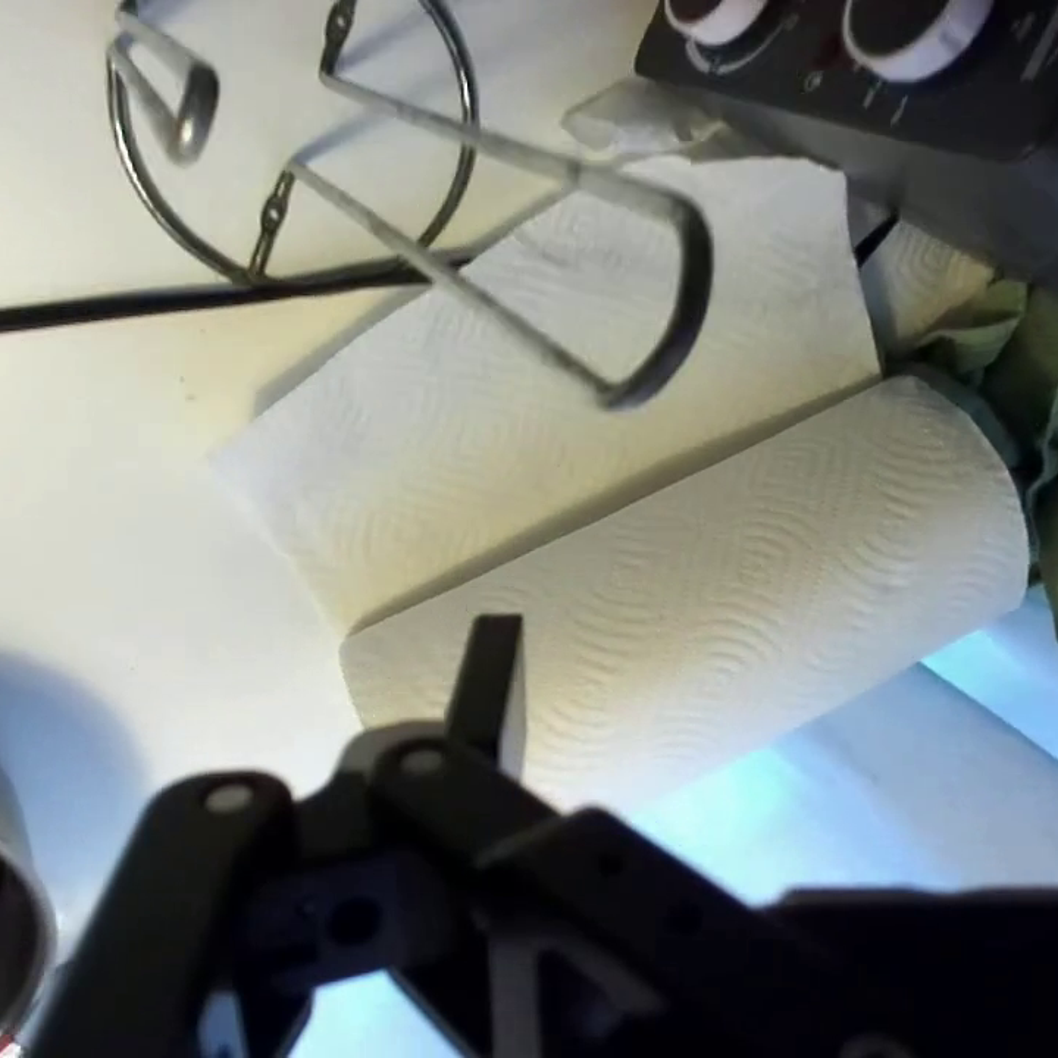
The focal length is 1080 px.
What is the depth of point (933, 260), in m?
0.500
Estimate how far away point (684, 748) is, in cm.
44.1
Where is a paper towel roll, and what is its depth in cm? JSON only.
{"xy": [775, 582], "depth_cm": 43.2}
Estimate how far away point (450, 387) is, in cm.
43.8
